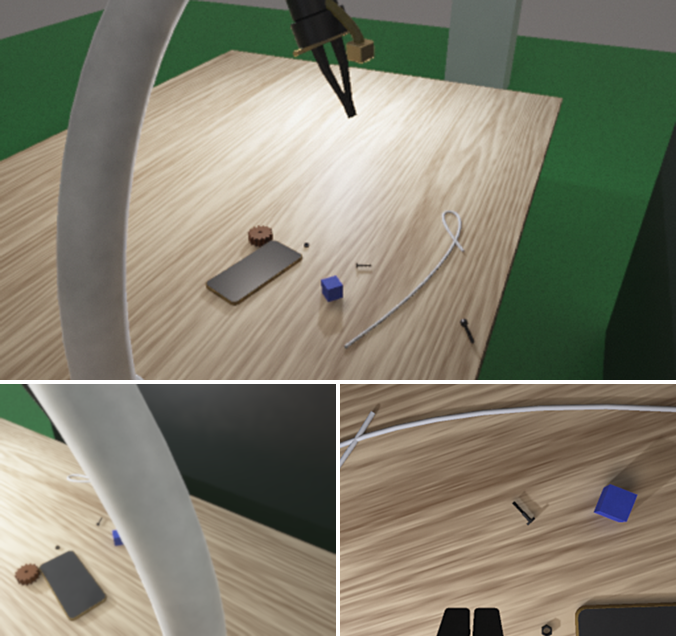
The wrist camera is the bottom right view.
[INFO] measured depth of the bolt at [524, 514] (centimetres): 34.0
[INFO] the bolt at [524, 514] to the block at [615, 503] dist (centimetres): 8.2
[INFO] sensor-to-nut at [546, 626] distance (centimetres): 33.6
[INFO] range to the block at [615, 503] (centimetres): 31.9
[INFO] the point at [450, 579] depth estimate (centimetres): 34.6
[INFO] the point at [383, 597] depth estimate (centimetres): 34.8
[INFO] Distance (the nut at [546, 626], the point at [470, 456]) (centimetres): 17.9
